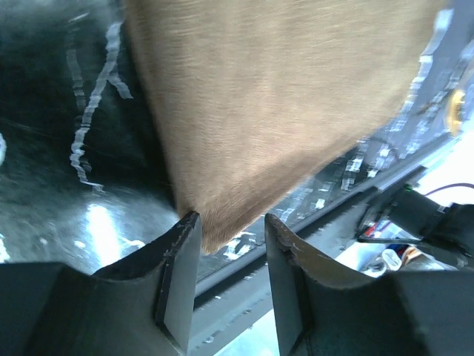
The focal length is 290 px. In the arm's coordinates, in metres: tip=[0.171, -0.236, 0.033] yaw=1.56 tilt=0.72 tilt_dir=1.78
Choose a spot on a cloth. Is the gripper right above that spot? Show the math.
Cloth: at (262, 89)
Spot straight below the gripper: (212, 197)
Offset right in the image ~ 0.033 m
Offset up in the image ~ 0.052 m
Image right, in the arm's axes = (cos(yaw), sin(yaw)) = (cos(1.56), sin(1.56)) = (0.011, 1.000)
Image up, in the arm's axes = (-sin(yaw), cos(yaw)) = (-1.000, 0.011)
Move = offset right * image right + offset up * image up = 0.033 * (0.011, 1.000) + 0.052 * (-1.000, 0.011) = (-0.052, 0.034) m
Target = tip + move = (0.171, -0.236) + (-0.052, 0.034) = (0.119, -0.202) m
Distance to move = sqrt((-0.052)**2 + 0.034**2) = 0.062 m
Lined up (within 0.02 m)? 0.062 >= 0.02, so no
